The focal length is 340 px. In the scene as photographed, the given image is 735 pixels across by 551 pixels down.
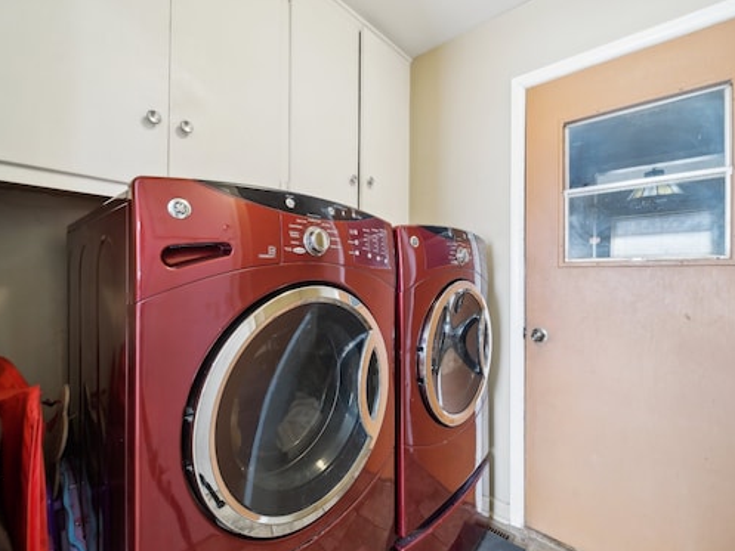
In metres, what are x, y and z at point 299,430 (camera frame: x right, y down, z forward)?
(-0.16, 0.37, 0.81)

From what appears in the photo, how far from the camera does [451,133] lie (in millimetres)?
1828

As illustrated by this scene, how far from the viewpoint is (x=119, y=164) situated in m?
0.96

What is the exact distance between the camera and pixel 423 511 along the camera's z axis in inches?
44.3

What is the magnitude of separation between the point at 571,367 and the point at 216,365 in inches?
56.5

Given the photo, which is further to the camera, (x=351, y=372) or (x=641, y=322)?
(x=641, y=322)

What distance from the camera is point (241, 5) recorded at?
119cm

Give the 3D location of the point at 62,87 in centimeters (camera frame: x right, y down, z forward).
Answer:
(-76, -47, 87)

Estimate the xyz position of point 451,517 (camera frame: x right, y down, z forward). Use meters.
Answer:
(0.30, 0.87, 1.23)

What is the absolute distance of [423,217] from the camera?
75.7 inches

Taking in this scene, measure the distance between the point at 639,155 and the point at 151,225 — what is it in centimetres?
164

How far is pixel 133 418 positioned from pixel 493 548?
1568 mm

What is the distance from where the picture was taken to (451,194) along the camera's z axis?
5.98 ft

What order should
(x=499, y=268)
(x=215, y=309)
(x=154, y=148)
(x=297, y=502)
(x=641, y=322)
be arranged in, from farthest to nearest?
1. (x=499, y=268)
2. (x=641, y=322)
3. (x=154, y=148)
4. (x=297, y=502)
5. (x=215, y=309)

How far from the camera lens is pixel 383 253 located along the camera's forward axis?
3.18 ft

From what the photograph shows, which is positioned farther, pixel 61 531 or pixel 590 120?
pixel 590 120

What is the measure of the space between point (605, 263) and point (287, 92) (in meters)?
1.43

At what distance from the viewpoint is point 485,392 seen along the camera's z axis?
4.86 ft

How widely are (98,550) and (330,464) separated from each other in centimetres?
51

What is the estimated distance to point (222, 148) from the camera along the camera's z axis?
115 centimetres

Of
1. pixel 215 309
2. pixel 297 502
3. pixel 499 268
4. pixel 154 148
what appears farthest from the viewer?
pixel 499 268

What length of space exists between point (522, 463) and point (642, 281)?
3.12 ft

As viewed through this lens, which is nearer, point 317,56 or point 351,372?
point 351,372
